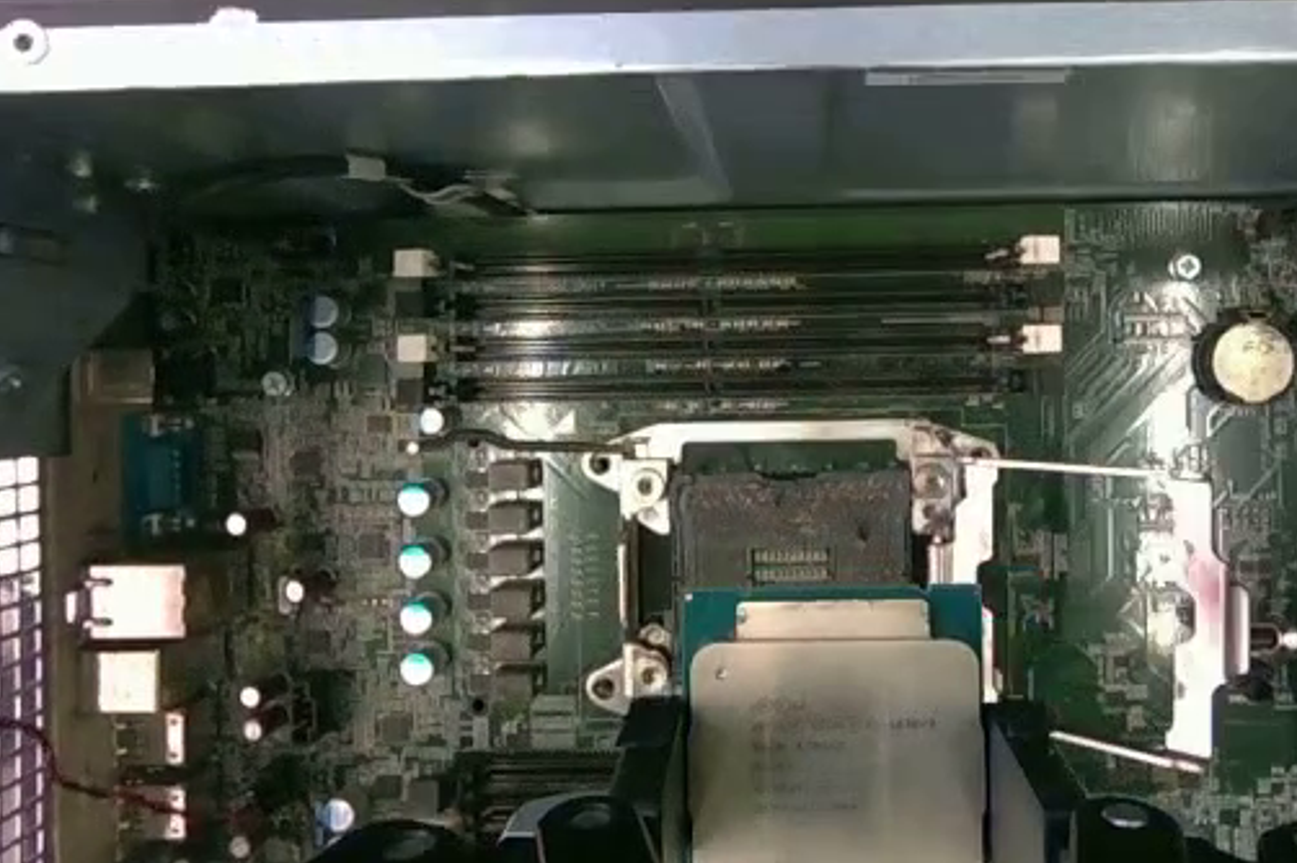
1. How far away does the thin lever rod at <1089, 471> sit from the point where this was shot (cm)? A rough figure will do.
Its depth is about 25 centimeters.
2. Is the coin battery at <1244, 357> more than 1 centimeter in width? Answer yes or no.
Yes.
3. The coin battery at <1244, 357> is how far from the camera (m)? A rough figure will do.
It's about 0.25 meters away.
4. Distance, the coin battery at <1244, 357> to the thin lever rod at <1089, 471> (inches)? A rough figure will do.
roughly 2 inches
